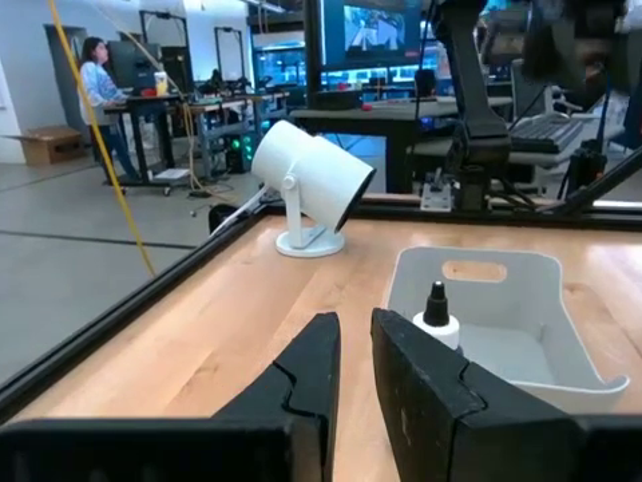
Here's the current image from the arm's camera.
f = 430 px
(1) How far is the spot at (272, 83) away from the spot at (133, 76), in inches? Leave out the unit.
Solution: 59.9
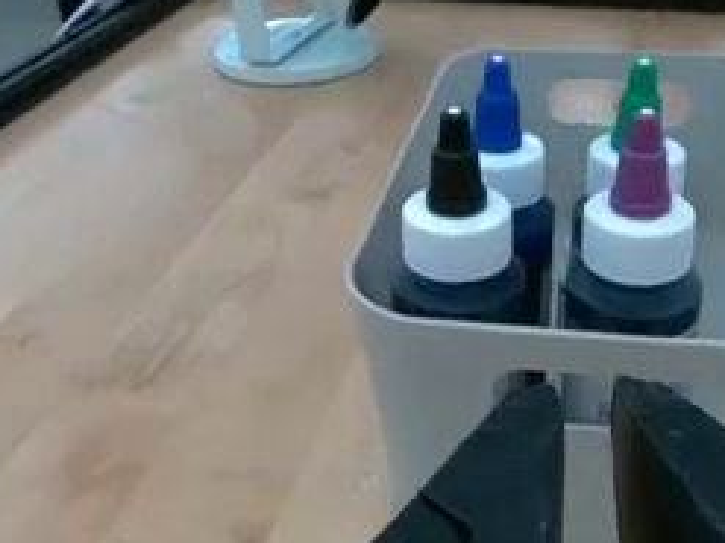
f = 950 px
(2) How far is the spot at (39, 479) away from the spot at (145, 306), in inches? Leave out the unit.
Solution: 3.8
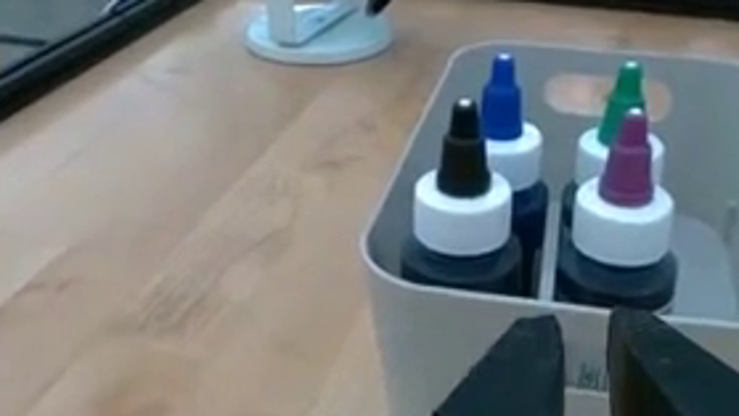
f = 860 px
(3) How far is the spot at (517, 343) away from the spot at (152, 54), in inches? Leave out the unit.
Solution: 22.1
